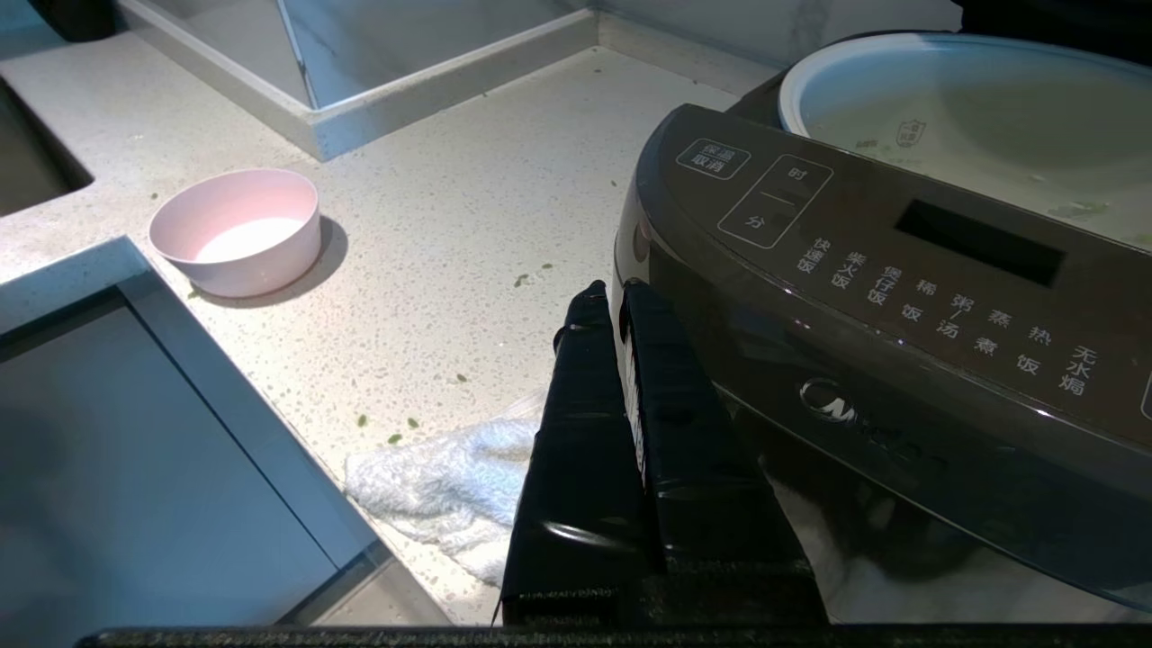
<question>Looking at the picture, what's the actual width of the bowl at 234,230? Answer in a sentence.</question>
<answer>The width of the bowl at 234,230 is 0.115 m.</answer>
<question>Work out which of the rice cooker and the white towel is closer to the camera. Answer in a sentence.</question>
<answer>Of the rice cooker and the white towel, the one in front from the camera's view is the rice cooker.</answer>
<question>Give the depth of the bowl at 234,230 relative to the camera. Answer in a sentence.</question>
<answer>From the look of it, the bowl at 234,230 is 0.478 m from the camera.</answer>
